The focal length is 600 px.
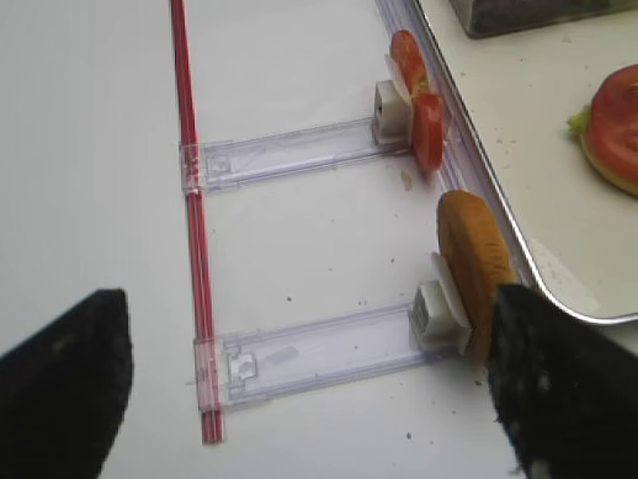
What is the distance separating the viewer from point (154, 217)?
36.3 cm

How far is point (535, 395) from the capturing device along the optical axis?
0.347 feet

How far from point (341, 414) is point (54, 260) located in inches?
7.31

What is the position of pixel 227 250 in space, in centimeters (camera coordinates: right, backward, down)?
(-5.4, -35.2, 0.6)

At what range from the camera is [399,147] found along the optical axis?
1.248ft

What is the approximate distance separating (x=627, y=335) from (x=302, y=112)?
228 mm

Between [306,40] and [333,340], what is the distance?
0.224 meters

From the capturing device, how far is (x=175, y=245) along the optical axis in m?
0.354

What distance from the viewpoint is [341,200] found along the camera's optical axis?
366 mm

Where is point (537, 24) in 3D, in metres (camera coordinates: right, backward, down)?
(0.152, -0.415, -0.150)

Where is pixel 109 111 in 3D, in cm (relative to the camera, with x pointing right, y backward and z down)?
(-14.2, -40.0, -8.6)

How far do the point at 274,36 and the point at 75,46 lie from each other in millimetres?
145

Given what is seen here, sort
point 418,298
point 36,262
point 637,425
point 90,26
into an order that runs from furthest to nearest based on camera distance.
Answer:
point 90,26 → point 36,262 → point 418,298 → point 637,425

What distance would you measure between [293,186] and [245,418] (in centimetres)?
13.8

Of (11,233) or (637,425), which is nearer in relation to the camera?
(637,425)

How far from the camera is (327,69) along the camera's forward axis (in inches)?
16.36

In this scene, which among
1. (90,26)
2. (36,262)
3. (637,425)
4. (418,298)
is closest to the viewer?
(637,425)

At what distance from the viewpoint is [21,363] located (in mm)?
87

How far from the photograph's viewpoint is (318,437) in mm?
305

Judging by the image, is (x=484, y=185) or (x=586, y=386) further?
(x=484, y=185)

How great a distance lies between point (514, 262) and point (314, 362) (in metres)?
0.118

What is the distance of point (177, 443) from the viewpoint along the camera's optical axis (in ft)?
1.002
